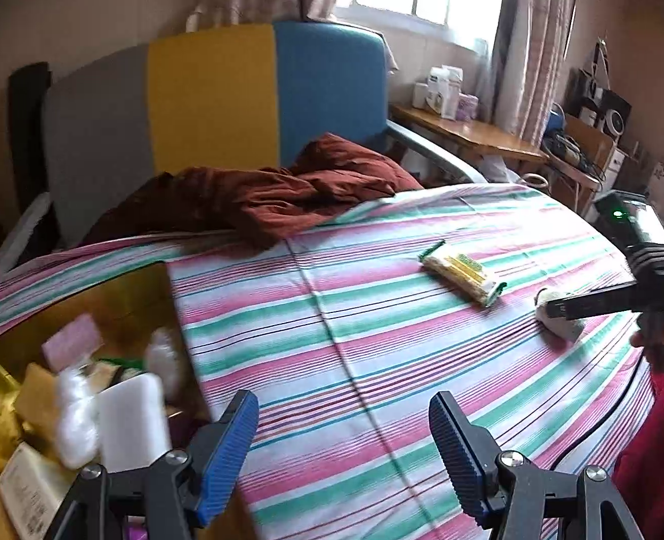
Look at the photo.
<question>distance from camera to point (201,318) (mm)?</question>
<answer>295 mm or so.</answer>
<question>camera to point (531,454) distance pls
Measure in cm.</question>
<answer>19.5 cm, roughly.</answer>
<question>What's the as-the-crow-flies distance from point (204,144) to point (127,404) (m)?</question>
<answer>Close to 0.818 m.</answer>
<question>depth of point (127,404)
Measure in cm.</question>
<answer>I'd estimate 16.4 cm.</answer>
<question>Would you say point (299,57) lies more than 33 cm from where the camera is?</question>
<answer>Yes.</answer>
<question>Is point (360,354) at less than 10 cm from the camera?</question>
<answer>No.</answer>
